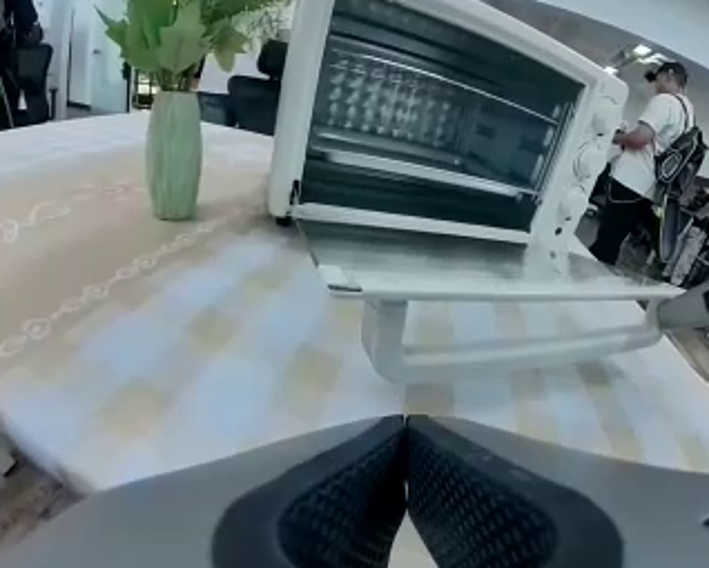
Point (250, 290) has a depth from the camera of 10.7 inches.
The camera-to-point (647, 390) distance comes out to 9.1 inches.
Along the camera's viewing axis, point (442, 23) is 10.5 inches out.
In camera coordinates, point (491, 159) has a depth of 14.7 inches.
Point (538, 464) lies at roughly 2.9 inches from the camera.
